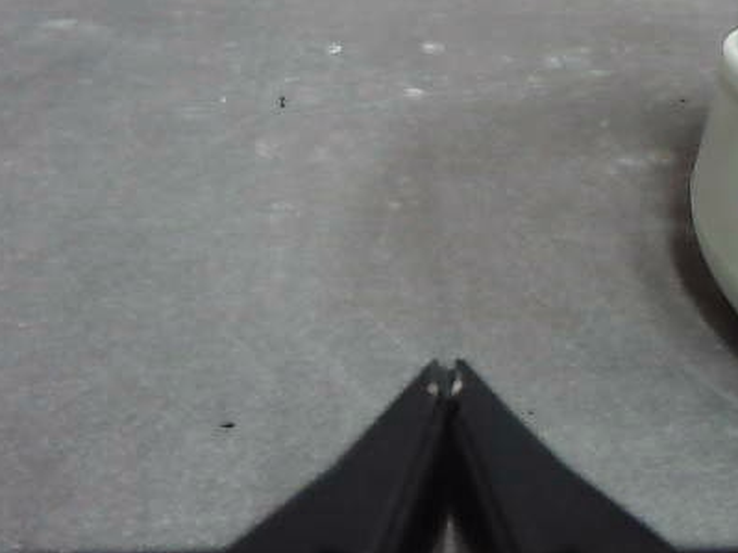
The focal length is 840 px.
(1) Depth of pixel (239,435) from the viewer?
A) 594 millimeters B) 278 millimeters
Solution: B)
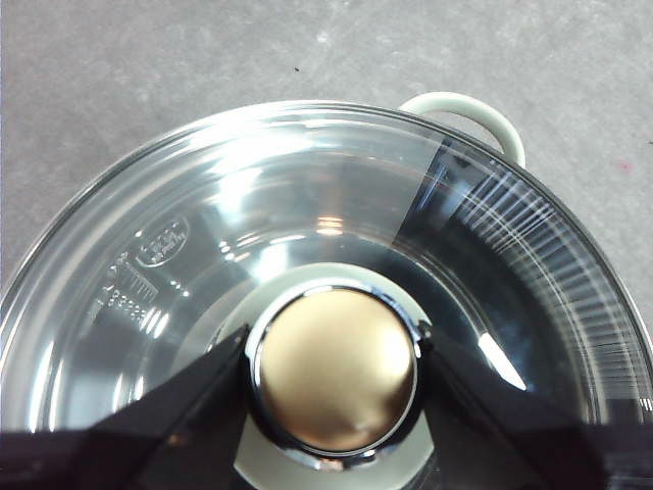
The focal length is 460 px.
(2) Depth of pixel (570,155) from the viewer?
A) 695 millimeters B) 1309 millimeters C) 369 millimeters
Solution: C)
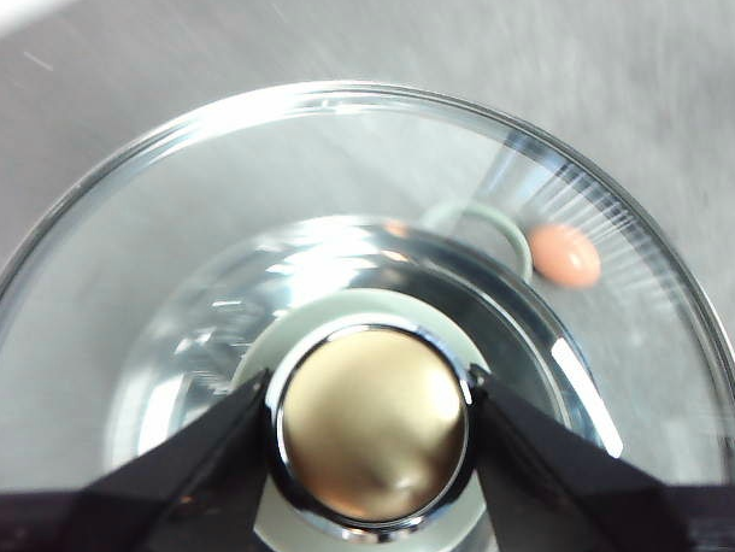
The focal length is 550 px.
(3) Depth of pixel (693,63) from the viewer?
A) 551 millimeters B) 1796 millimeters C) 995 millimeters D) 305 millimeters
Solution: A)
